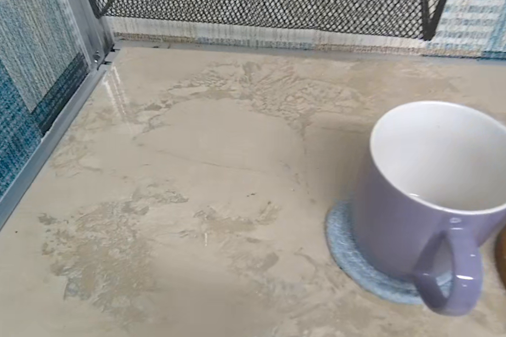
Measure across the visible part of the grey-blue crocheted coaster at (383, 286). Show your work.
True span ≈ 8.1 cm
Edge pixels: (328, 213), (397, 302)
Apparent span = √((397 − 328)² + (302 − 213)²) = 113 px
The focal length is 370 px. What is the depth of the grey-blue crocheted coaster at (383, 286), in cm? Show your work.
Distance = focal length × true span ÷ apparent span = 370 × 8.1 ÷ 113 = 26.5 cm
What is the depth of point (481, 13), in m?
0.42
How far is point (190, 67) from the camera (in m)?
0.46
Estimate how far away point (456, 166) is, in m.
0.26
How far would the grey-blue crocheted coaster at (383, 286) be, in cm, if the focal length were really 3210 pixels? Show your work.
Distance = focal length × true span ÷ apparent span = 3210 × 8.1 ÷ 113 = 230.1 cm
